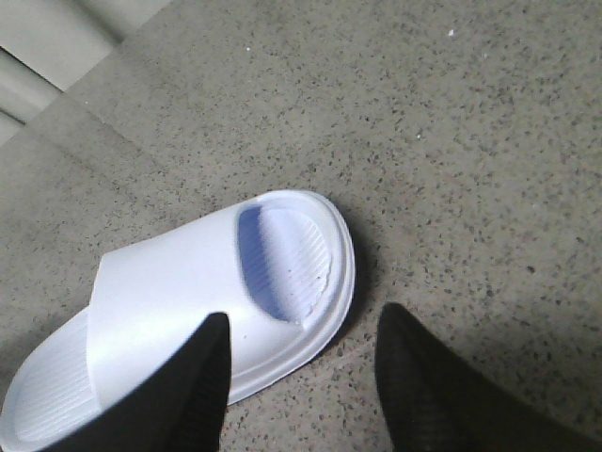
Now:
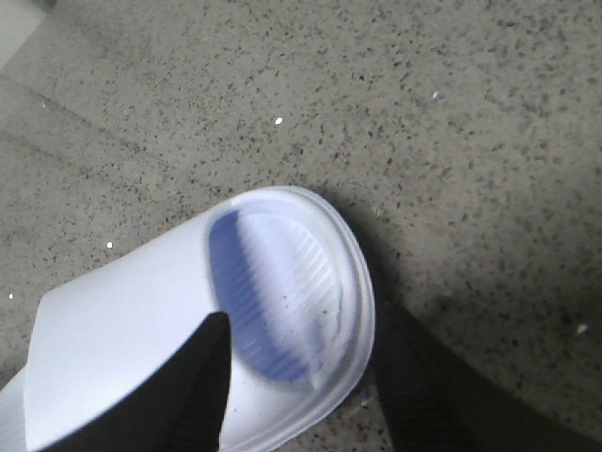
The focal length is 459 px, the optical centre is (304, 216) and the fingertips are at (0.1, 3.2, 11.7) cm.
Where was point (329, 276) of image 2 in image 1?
[324, 253]
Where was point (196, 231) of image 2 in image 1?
[228, 216]
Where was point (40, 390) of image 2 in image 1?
[101, 320]
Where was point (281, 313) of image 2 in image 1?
[286, 281]
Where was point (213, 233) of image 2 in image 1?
[241, 220]
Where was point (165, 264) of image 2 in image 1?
[204, 235]
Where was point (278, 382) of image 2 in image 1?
[279, 321]
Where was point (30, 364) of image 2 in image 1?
[93, 302]
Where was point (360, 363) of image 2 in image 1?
[340, 315]
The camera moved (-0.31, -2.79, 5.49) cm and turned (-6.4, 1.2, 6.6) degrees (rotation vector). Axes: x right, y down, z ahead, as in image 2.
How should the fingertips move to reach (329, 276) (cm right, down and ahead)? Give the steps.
Same point in image 1: (324, 253)
Lens distortion: small
With the camera's turn undone = (324, 253) rotated by (6.4, -1.2, -6.6) degrees = (316, 200)
Disparity in y = 200 - 276 = -76 px
Pixels from centre = 200 - 216 = -16 px
Depth = (focal length * move down - pixels from centre * move ahead) / disparity = (459 * (-2.79) - (-16) * 5.49) / (-76) = (-1280.61 - (-87.84)) / (-76) = -1192.77 / (-76) = 15.7 cm
Right of the camera = (x - centre x) * depth / focal length = (329 - 304) * 15.7 / 459 = 0.9 cm
Down from the camera = (y - centre y) * depth / focal length = (276 - 216) * 15.7 / 459 = 2.1 cm
From the fingertips = (right, down, depth) - fingertips = (0.9, 2.1, 15.7) - (0.1, 3.2, 11.7) = (0.8, -1.1, 4.0) cm
Between the fingers? no
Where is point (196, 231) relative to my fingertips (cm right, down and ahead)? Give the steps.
Same point in image 1: (228, 216)
Lens distortion: small
With the camera's turn undone = (228, 216) rotated by (6.4, -1.2, -6.6) degrees = (215, 174)
Disparity in y = 174 - 231 = -57 px
Pixels from centre = 174 - 216 = -42 px
Depth = (focal length * move down - pixels from centre * move ahead) / disparity = (459 * (-2.79) - (-42) * 5.49) / (-57) = (-1280.61 - (-230.58)) / (-57) = -1050.03 / (-57) = 18.4 cm
Right of the camera = (x - centre x) * depth / focal length = (196 - 304) * 18.4 / 459 = -4.3 cm
Down from the camera = (y - centre y) * depth / focal length = (231 - 216) * 18.4 / 459 = 0.6 cm
From the fingertips = (right, down, depth) - fingertips = (-4.3, 0.6, 18.4) - (0.1, 3.2, 11.7) = (-4.4, -2.6, 6.7) cm
Between the fingers? no
